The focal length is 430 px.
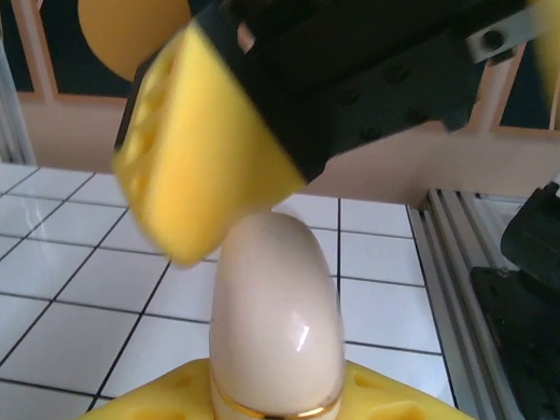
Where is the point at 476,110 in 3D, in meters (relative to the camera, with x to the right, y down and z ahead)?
(0.285, -0.144, 0.638)

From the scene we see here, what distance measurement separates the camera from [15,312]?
41.5cm

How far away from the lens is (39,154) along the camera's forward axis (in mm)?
764

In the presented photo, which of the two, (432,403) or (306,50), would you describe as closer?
(432,403)

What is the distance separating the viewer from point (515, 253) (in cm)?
37.5

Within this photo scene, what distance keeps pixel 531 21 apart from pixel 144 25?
0.630 m

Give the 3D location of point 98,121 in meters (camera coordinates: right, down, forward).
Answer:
(-0.311, -0.152, 0.719)

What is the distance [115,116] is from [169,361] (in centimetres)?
48.0

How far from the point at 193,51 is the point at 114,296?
39.4cm

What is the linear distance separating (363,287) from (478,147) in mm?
329

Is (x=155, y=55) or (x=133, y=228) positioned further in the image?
(x=133, y=228)

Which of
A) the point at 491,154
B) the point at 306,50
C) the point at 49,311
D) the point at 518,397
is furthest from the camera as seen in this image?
the point at 491,154

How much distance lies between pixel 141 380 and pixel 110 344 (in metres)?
0.056

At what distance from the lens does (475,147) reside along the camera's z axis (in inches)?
26.16

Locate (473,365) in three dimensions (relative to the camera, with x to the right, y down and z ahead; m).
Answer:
(0.180, 0.145, 0.397)

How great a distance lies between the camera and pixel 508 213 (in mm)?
648

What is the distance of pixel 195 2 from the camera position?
2.027 ft

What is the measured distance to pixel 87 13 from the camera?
63.9cm

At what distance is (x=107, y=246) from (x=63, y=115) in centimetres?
32.8

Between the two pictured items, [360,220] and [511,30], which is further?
[360,220]

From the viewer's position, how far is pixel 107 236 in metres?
0.541

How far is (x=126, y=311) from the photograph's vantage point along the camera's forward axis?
427 millimetres

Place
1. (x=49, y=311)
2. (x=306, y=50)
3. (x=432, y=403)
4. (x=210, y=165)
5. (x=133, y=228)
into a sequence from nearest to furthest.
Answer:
(x=432, y=403), (x=210, y=165), (x=306, y=50), (x=49, y=311), (x=133, y=228)
